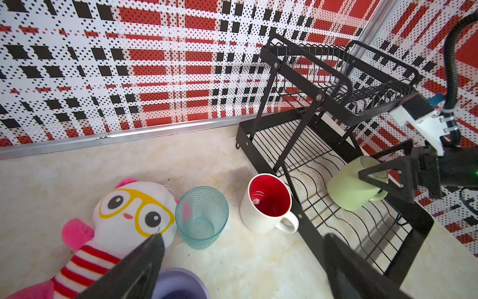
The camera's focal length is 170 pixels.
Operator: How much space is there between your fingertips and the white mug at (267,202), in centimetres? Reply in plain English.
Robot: The gap from the gripper tips to the white mug at (267,202) is around 28.7 cm.
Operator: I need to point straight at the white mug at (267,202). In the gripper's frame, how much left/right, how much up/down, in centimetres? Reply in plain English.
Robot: Aligning the claw with the white mug at (267,202) in the gripper's own frame takes 5.6 cm to the right and 17.9 cm down.
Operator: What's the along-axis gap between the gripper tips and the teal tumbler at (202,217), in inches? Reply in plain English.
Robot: In the gripper's forward direction, the gap from the tips to the teal tumbler at (202,217) measures 6.8 in.
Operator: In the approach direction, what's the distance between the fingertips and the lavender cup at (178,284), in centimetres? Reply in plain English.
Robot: Moving straight along its axis, the tool tip reaches the level of the lavender cup at (178,284) after 4.9 cm.
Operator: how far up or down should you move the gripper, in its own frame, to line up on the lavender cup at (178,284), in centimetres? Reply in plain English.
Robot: The up/down move of the end effector in its own frame that lines it up with the lavender cup at (178,284) is 14.2 cm down.
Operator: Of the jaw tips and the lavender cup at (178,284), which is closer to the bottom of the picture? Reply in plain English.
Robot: The lavender cup at (178,284) is nearer the bottom of the picture than the jaw tips.
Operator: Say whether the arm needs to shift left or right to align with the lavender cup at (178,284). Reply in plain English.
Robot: To line up with the lavender cup at (178,284), the gripper must shift left.
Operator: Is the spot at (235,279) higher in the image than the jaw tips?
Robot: No.
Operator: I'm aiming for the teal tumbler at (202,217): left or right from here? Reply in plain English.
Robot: Relative to the end effector, the teal tumbler at (202,217) falls on the left.
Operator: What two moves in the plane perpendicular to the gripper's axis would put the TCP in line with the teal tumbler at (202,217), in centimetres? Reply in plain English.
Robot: To line the gripper up with the teal tumbler at (202,217) in its own frame, it should move 7.7 cm to the left and 17.4 cm down.
